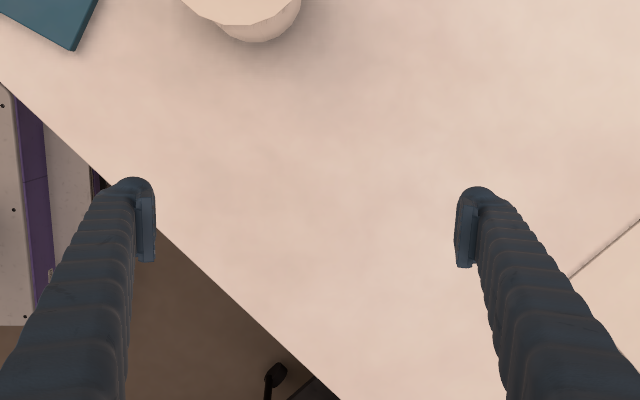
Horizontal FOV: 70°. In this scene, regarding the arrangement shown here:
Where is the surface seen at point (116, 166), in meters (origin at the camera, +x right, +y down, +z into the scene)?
(-0.198, -0.033, 0.448)

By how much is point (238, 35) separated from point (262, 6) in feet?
0.31

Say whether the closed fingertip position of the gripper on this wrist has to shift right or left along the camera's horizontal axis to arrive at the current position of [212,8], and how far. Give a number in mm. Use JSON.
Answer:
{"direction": "left", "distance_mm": 62}

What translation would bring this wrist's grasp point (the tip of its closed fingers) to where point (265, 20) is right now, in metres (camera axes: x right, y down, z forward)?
(-0.031, -0.140, 0.029)

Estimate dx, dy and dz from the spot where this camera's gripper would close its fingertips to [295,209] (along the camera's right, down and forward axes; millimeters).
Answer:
(-17, -1, 163)

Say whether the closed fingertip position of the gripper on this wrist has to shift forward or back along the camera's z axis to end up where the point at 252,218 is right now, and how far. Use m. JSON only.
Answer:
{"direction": "forward", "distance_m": 0.163}

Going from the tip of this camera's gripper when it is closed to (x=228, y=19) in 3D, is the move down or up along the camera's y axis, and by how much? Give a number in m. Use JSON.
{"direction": "up", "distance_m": 0.130}

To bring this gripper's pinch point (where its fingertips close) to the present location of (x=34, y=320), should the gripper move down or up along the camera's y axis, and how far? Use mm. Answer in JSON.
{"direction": "down", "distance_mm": 18}

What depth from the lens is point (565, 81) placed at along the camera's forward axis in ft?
1.48

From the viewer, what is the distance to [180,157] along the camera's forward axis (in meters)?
0.45

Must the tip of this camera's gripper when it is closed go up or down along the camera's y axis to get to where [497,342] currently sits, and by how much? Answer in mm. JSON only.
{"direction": "down", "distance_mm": 39}

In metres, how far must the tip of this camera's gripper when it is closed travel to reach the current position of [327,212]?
0.17

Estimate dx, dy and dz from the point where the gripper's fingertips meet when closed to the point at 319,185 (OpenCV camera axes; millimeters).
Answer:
(7, -26, 159)

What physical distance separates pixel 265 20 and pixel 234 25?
35 millimetres

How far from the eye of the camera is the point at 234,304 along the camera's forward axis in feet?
4.41

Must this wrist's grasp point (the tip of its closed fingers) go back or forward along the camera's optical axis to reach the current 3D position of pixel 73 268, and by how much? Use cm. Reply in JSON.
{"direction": "back", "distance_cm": 15.4}

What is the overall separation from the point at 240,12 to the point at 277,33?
111mm

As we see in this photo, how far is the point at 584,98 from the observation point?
456 millimetres

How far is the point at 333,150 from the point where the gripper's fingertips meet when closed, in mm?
165

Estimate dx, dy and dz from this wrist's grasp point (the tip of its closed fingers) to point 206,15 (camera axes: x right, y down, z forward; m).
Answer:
(-0.066, -0.132, -0.001)
